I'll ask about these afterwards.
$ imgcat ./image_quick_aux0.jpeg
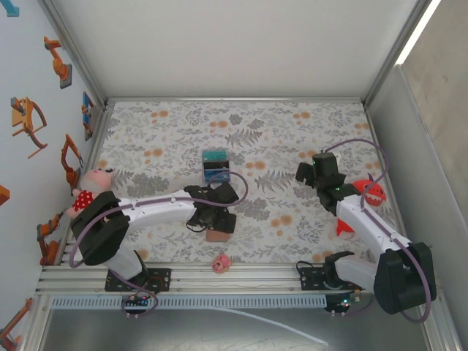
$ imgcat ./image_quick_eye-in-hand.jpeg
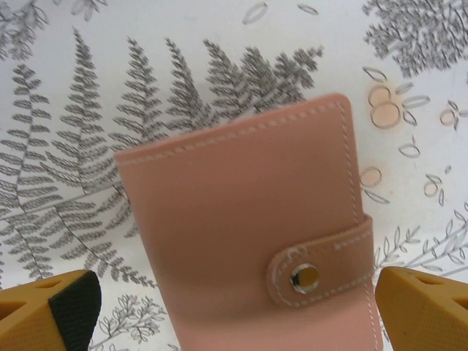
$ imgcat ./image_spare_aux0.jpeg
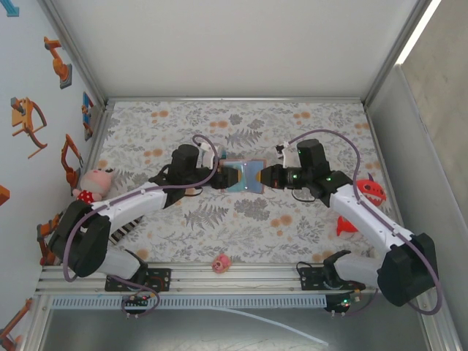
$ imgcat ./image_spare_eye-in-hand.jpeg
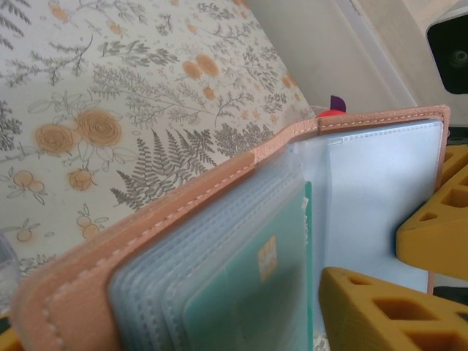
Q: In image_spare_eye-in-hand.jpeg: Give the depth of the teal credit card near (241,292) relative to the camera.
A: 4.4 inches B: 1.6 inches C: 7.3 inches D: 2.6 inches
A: D: 2.6 inches
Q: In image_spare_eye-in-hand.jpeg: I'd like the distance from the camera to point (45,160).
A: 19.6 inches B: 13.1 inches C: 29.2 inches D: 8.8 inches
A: D: 8.8 inches
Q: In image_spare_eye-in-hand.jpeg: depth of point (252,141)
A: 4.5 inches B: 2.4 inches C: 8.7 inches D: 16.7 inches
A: D: 16.7 inches
